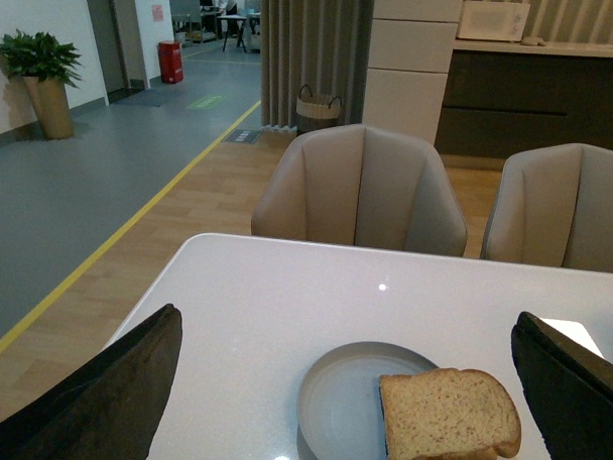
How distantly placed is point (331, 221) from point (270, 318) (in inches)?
15.07

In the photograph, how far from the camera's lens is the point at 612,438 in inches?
2.76

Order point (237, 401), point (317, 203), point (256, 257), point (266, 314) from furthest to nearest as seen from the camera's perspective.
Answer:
point (317, 203)
point (256, 257)
point (266, 314)
point (237, 401)

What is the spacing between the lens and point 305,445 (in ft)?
1.432

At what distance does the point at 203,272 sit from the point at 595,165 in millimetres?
865

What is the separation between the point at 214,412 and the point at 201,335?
13.8cm

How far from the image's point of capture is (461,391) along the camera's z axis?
44.4 centimetres

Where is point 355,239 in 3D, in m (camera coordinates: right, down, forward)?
(0.118, 0.023, 0.970)

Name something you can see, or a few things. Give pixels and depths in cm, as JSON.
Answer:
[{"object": "plate", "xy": [339, 403], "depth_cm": 47.8}, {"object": "bread", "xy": [449, 418], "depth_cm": 42.0}]

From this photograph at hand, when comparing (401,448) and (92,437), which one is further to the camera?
(401,448)

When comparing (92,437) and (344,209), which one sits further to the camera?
(344,209)

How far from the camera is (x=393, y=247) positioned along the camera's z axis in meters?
0.943

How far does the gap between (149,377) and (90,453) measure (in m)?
0.019

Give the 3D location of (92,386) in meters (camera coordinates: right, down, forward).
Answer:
(-0.037, 0.027, 0.069)

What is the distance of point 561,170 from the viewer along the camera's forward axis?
887 millimetres

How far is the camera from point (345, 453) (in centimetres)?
42.3

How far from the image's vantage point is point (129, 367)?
0.075 metres

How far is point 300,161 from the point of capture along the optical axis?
921mm
